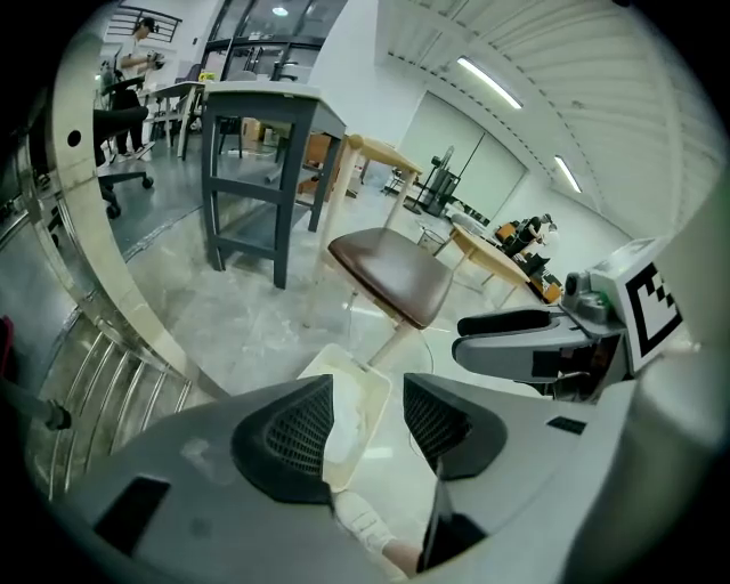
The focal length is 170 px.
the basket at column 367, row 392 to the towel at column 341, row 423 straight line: 135 mm.
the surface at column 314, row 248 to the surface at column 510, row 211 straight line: 5807 mm.
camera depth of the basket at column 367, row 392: 550 mm.
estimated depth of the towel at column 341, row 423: 466 mm.
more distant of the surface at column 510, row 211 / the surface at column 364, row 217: The surface at column 510, row 211.
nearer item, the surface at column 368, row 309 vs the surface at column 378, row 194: The surface at column 368, row 309.
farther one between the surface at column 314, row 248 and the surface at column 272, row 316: The surface at column 314, row 248.
